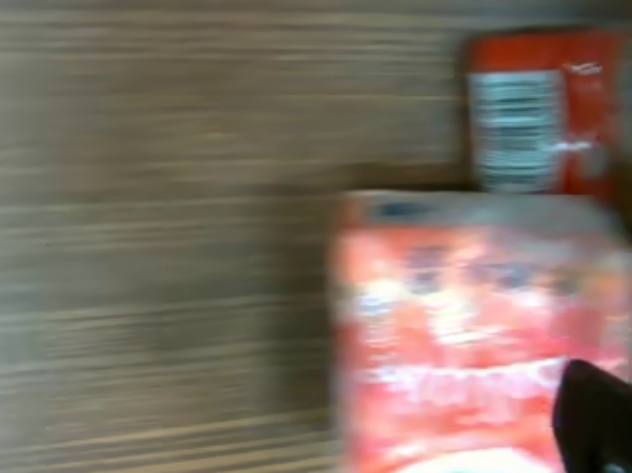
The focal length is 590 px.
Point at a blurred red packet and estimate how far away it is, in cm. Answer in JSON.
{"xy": [483, 337], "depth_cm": 11.4}
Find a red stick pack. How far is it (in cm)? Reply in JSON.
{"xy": [538, 110], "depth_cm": 12.4}
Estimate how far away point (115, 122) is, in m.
0.120
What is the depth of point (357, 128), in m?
0.128
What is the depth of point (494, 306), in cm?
11.3
